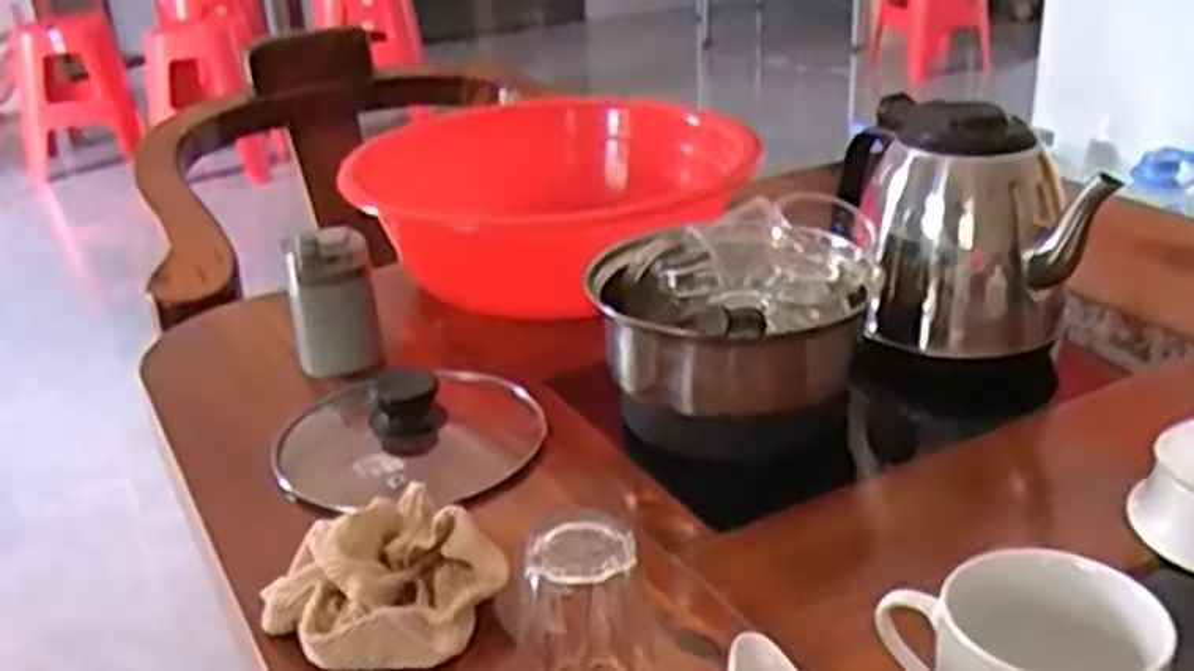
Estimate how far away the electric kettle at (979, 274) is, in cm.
73.1
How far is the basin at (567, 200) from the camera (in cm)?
87.1
